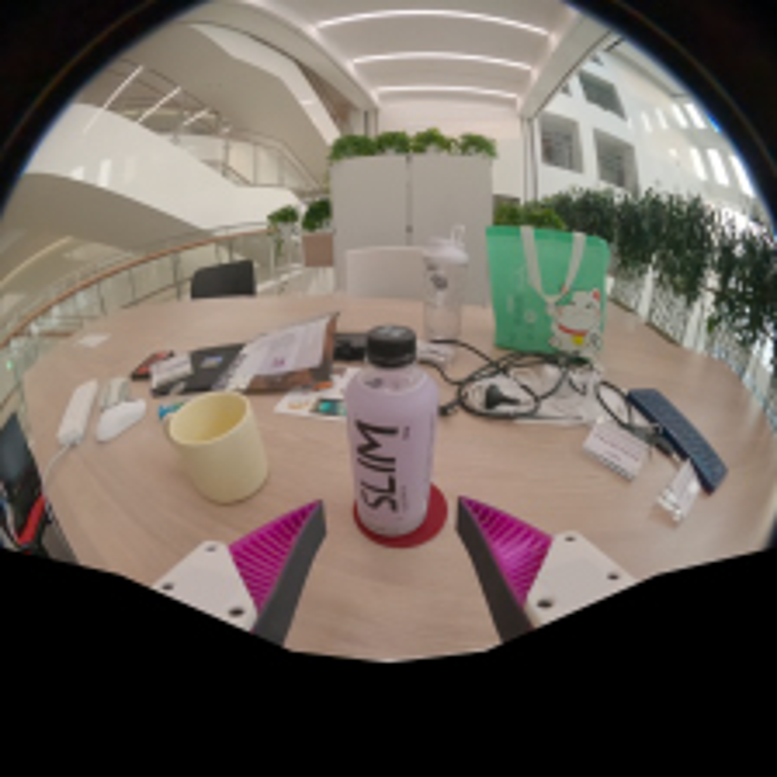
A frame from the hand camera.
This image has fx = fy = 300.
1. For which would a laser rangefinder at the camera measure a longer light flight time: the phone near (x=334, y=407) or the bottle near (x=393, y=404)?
The phone
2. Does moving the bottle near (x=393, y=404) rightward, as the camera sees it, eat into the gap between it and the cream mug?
No
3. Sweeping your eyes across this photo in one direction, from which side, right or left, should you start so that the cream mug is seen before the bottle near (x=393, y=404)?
Left
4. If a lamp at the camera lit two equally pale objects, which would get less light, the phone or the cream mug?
The phone
